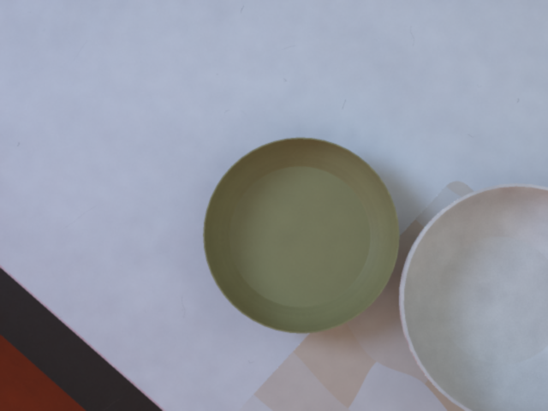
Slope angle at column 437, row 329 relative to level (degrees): 27
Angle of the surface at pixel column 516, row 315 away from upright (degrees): 90
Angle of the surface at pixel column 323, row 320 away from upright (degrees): 31
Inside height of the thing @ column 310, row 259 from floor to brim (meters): 0.028
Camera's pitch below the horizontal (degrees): 84
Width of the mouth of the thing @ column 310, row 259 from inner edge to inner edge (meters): 0.144
